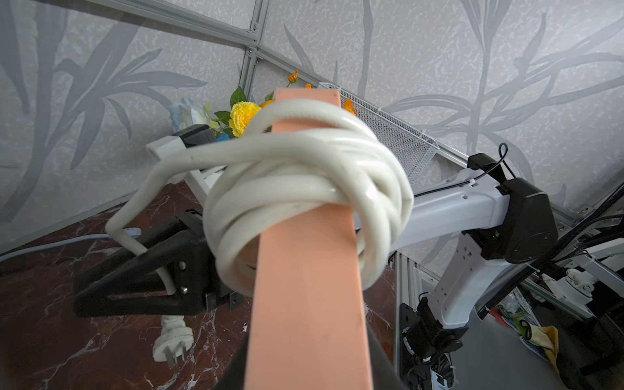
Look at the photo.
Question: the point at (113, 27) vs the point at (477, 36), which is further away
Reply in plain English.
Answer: Looks like the point at (477, 36).

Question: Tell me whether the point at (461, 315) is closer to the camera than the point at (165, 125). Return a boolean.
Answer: true

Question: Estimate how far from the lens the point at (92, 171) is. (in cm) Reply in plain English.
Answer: Somewhere near 46.4 centimetres.

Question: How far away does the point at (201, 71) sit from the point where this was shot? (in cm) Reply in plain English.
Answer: About 59.3 centimetres from the camera.

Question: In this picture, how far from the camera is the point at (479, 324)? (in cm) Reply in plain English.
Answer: About 68.3 centimetres from the camera.

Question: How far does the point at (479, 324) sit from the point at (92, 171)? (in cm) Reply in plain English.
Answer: I get 110.3 centimetres.

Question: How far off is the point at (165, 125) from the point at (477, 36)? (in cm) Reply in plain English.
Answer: That's roughly 80.9 centimetres.

